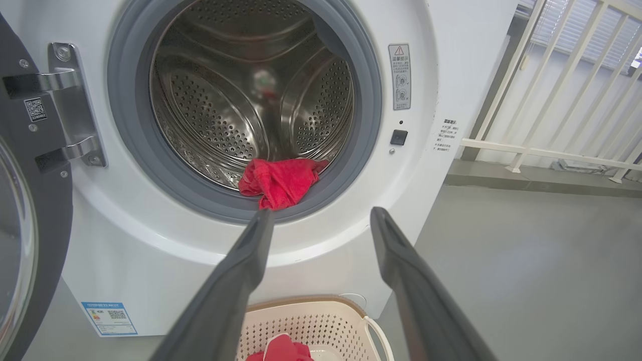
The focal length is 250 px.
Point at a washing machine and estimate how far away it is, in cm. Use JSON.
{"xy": [328, 106], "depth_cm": 68.4}
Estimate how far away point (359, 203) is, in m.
0.410
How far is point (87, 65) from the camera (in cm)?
25.4
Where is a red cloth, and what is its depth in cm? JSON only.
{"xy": [282, 179], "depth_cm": 39.1}
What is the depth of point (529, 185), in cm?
158.1
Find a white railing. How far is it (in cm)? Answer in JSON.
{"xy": [585, 149], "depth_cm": 161.5}
